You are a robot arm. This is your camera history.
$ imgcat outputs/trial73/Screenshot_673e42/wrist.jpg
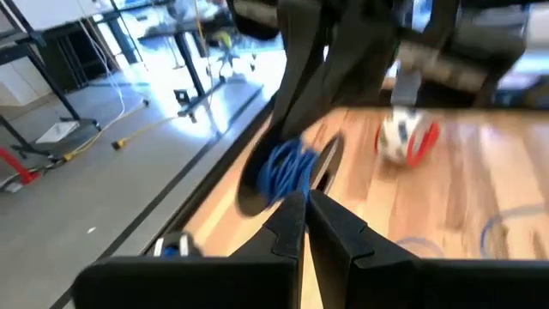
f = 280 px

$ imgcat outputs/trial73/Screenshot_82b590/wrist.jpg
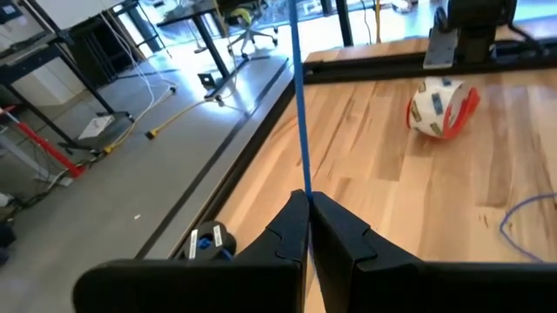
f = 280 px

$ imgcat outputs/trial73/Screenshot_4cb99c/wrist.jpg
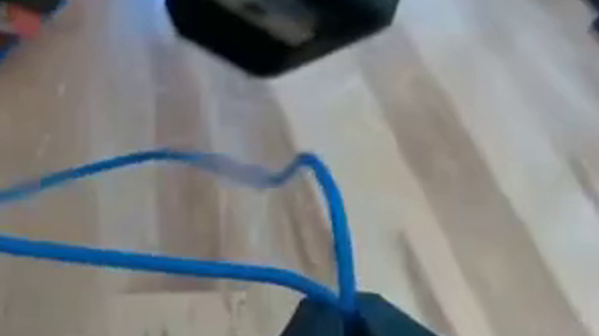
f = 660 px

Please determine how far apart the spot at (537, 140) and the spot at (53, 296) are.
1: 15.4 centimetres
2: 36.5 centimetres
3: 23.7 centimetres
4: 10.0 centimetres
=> 3
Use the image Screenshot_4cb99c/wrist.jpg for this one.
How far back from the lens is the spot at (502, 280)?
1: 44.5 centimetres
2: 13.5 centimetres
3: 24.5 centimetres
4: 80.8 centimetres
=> 3
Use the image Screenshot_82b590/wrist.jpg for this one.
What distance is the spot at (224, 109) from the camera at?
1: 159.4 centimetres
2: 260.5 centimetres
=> 2
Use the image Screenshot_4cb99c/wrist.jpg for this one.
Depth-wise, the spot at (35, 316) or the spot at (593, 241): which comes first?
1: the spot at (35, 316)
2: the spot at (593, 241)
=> 1
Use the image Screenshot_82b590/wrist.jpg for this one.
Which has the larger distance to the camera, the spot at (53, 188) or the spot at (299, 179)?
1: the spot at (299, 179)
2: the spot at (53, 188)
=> 2
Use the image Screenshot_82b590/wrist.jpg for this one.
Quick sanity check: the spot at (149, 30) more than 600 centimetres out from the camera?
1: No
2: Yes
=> 1
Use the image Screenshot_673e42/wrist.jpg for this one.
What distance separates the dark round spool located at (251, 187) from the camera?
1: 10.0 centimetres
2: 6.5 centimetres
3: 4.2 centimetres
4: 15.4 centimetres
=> 4
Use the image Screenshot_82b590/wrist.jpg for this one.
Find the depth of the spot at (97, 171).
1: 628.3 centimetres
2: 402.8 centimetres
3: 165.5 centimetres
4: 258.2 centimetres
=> 4
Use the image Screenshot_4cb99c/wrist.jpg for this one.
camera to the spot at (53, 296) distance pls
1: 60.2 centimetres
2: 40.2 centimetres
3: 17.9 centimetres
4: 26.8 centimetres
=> 3
